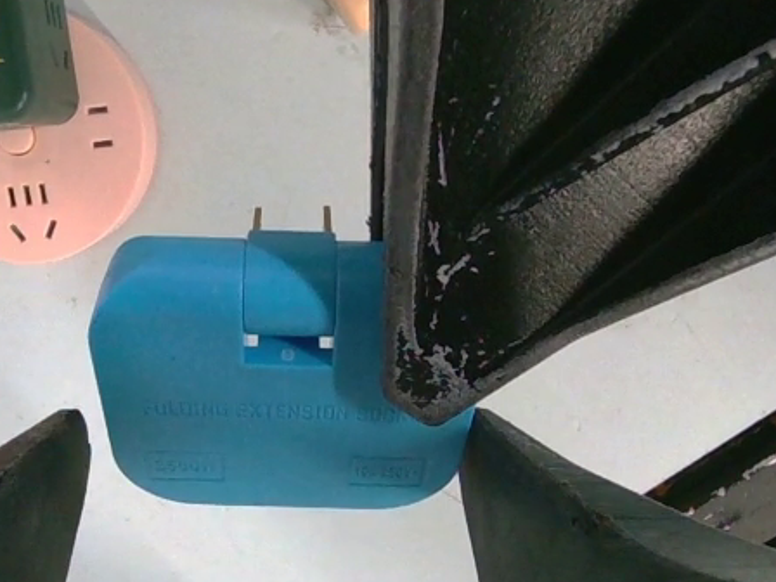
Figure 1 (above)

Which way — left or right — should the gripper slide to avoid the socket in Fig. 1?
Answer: right
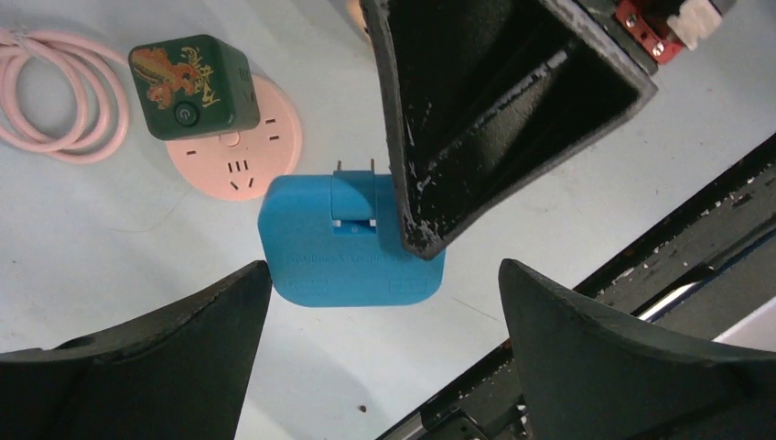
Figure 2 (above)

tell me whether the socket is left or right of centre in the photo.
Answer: left
